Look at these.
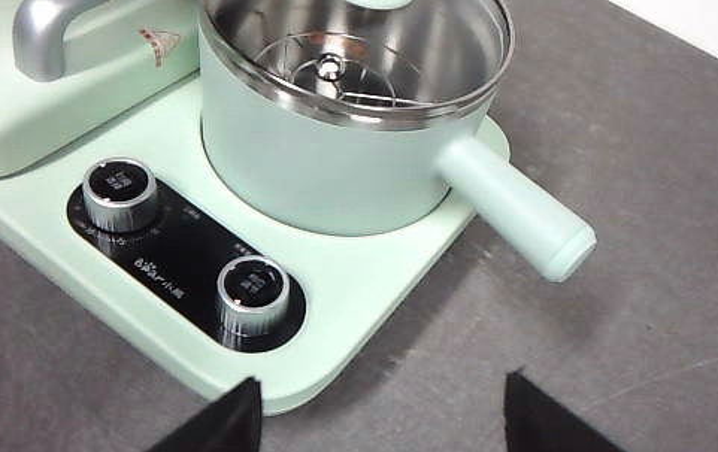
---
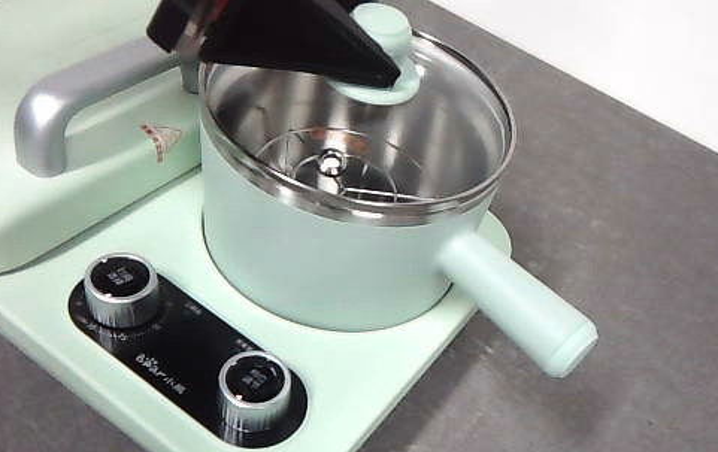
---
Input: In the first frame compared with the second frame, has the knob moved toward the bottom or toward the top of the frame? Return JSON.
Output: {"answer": "toward the top"}
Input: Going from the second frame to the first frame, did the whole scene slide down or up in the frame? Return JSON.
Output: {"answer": "up"}
